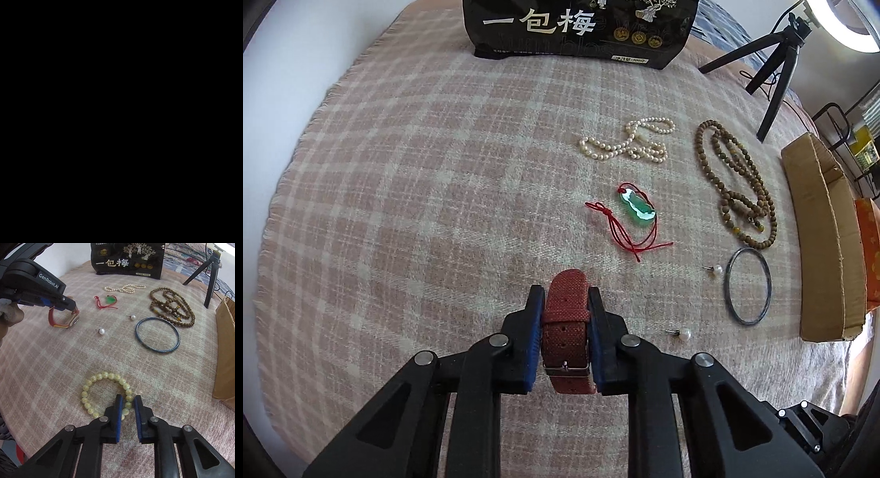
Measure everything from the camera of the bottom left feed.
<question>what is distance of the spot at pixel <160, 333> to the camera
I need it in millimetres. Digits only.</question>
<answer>160</answer>
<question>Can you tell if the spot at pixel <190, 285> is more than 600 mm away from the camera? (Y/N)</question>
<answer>N</answer>
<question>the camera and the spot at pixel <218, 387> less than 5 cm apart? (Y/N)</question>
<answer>N</answer>
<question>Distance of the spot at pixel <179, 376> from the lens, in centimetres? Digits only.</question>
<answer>12.7</answer>
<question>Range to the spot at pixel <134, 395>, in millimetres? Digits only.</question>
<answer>122</answer>
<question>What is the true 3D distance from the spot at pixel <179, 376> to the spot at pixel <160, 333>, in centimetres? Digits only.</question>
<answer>7.2</answer>
